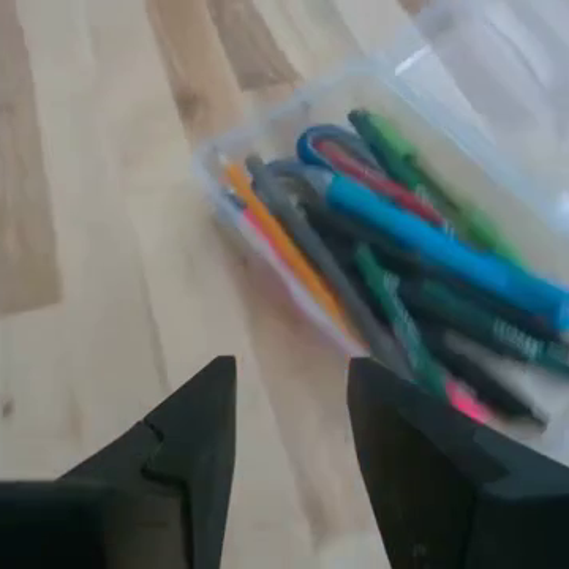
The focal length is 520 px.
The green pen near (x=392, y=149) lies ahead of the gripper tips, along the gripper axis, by 19.8 centimeters.
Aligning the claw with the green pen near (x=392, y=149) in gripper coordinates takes 7.0 centimeters to the right and 2.8 centimeters up.
